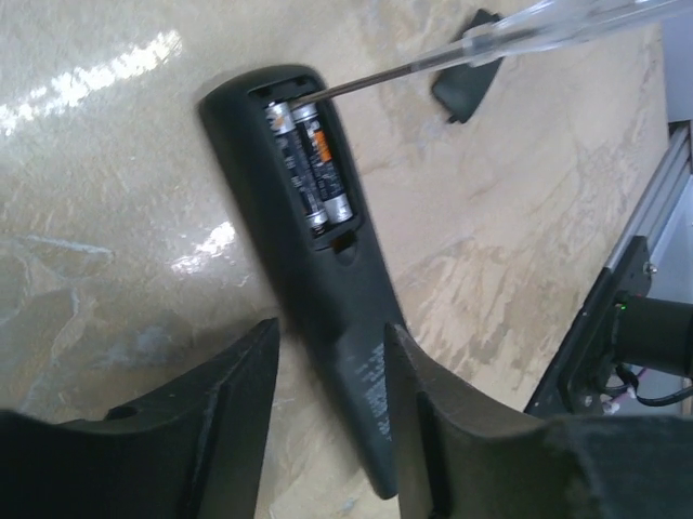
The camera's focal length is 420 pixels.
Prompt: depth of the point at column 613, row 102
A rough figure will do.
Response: 36 cm

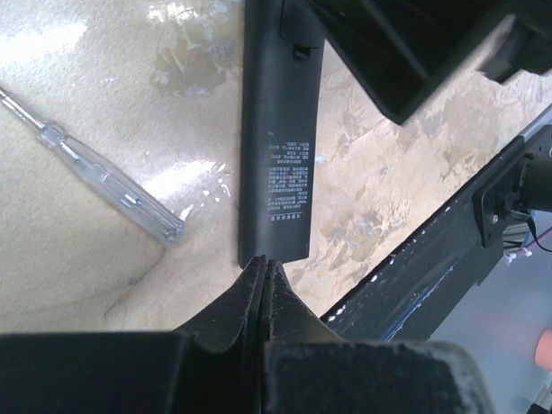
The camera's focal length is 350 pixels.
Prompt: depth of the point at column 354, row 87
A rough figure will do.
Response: 24 cm

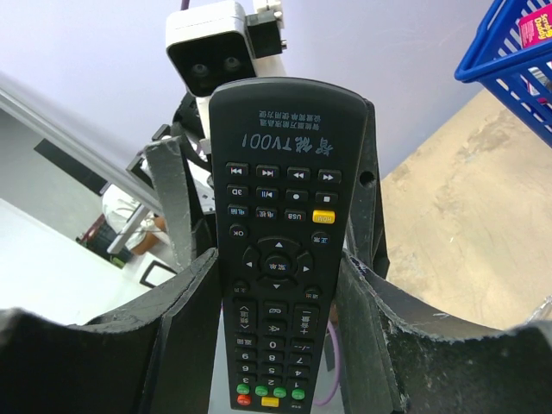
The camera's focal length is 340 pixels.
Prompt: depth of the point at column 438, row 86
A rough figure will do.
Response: 70 cm

